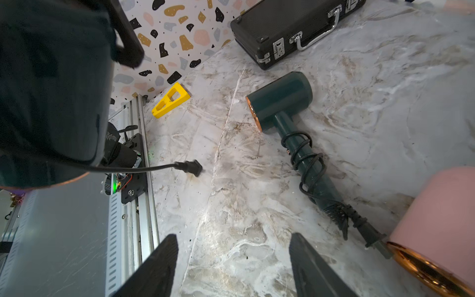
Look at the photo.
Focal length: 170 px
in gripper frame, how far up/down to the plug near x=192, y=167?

down by 111 millimeters

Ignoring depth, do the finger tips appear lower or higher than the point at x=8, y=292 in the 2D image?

higher

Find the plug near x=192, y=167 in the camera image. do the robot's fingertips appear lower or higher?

lower

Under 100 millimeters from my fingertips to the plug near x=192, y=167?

no

